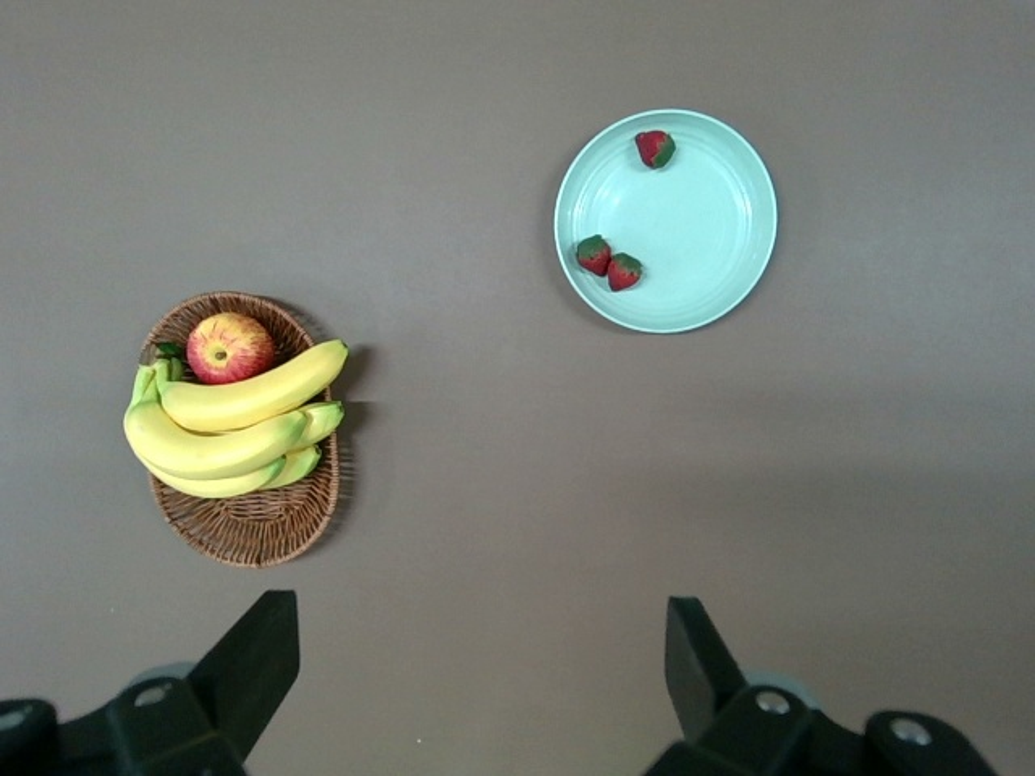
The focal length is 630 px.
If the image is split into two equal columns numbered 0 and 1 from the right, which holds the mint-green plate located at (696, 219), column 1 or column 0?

Column 0

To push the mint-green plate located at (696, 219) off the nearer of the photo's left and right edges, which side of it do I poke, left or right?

Left

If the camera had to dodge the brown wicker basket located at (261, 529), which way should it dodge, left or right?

Right

